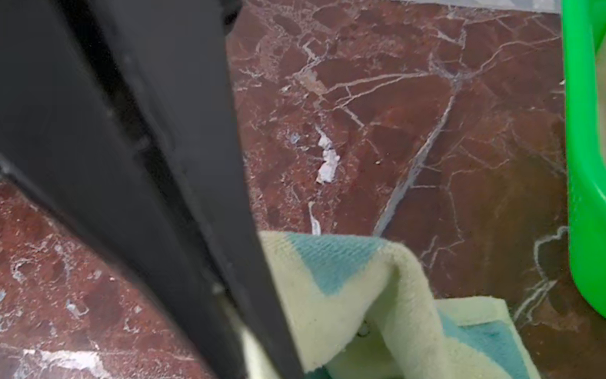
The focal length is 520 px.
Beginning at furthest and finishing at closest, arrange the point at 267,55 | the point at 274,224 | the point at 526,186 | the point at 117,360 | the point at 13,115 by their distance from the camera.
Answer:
the point at 267,55 → the point at 526,186 → the point at 274,224 → the point at 117,360 → the point at 13,115

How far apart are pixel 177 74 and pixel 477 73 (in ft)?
1.370

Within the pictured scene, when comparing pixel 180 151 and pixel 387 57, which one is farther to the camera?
pixel 387 57

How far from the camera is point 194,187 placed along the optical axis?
8.3cm

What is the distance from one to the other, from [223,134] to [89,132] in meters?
0.021

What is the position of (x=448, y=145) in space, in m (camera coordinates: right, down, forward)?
(0.105, -0.030, 0.401)

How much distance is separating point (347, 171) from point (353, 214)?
0.037m

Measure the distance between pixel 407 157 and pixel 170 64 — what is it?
326mm

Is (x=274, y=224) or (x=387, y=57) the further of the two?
(x=387, y=57)

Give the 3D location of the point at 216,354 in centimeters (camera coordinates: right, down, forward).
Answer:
(-1.6, 2.7, 8.9)

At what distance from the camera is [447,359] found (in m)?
0.219

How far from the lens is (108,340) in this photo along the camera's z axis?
29.2 cm

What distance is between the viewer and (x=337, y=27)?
0.496 m

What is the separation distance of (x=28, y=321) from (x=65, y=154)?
0.272 m

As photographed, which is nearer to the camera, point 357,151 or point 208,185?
point 208,185

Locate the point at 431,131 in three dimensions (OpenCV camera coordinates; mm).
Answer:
(95, -41, 410)

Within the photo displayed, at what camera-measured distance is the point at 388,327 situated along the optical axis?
8.63 inches

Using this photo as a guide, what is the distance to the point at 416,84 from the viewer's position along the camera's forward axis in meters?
0.446

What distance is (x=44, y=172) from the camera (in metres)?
0.071

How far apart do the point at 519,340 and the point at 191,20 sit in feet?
0.845

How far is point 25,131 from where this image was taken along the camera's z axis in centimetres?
6.9

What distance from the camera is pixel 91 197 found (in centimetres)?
7.5

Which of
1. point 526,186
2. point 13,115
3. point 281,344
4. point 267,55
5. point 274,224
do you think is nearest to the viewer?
point 13,115
